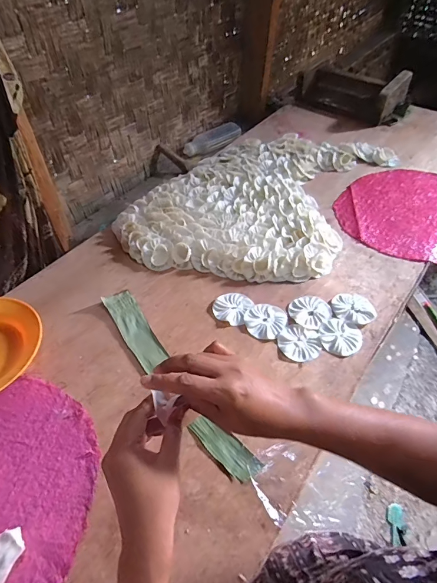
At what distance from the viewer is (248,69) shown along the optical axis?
4.277ft

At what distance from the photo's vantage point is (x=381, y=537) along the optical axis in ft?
4.024

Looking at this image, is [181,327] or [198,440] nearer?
[198,440]

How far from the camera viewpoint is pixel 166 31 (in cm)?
94.1

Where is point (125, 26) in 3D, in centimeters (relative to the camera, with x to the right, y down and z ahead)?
(-21.9, -62.3, 84.2)

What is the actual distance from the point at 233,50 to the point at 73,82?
596 mm

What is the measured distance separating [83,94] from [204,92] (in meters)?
0.449

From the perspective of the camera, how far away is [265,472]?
0.501 m

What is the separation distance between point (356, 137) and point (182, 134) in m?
0.549

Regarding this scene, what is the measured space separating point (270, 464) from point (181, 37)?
1.073m

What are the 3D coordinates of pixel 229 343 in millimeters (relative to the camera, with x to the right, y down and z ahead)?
(20, 96, 658)

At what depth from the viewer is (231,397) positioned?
33.1 cm

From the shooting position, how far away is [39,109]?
78.3 cm

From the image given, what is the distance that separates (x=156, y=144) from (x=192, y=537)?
3.331ft

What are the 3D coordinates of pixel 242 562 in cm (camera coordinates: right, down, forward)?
(3.0, 33.4, 44.2)

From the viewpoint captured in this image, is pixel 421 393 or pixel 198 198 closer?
pixel 198 198

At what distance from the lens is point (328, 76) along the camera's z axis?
1.197m

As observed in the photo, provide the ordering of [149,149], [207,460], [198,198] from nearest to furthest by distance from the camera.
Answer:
[207,460], [198,198], [149,149]

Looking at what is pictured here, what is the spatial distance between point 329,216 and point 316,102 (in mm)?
608

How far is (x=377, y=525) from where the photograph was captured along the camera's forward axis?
49.17 inches

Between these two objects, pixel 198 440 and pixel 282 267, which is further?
pixel 282 267

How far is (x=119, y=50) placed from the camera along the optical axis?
86.3cm

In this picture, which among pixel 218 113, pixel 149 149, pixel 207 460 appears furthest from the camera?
pixel 218 113
